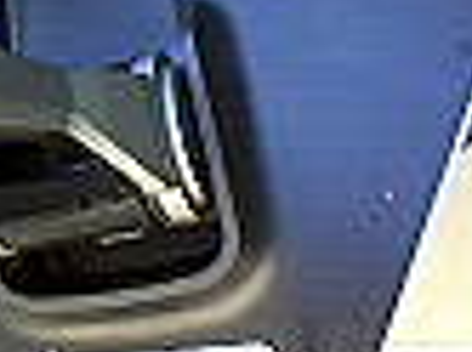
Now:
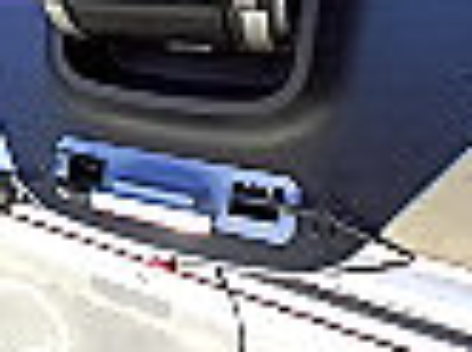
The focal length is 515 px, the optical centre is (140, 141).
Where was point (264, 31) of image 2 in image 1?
[183, 205]
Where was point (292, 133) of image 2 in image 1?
[246, 295]
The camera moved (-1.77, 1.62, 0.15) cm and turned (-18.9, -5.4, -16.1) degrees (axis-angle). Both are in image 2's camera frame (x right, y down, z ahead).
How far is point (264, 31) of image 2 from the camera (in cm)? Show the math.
In image 1: (183, 205)
Lens distortion: small
Without the rotation = (183, 205) rotated by (18.9, 5.4, 16.1) degrees = (237, 52)
Disparity in x = 237 - 264 = -27 px
Pixels from centre = 237 - 140 = 97 px
Depth = (focal length * move right - pixels from centre * move ahead) / disparity = (515 * (-1.77) - 97 * 0.15) / (-27) = (-911.55 - 14.55) / (-27) = -926.1 / (-27) = 34.3 cm
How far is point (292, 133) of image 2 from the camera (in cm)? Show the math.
In image 1: (246, 295)
Lens distortion: small
Without the rotation = (246, 295) rotated by (18.9, 5.4, 16.1) degrees = (268, 153)
Disparity in x = 268 - 292 = -24 px
Pixels from centre = 268 - 140 = 128 px
Depth = (focal length * move right - pixels from centre * move ahead) / disparity = (515 * (-1.77) - 128 * 0.15) / (-24) = (-911.55 - 19.2) / (-24) = -930.75 / (-24) = 38.8 cm
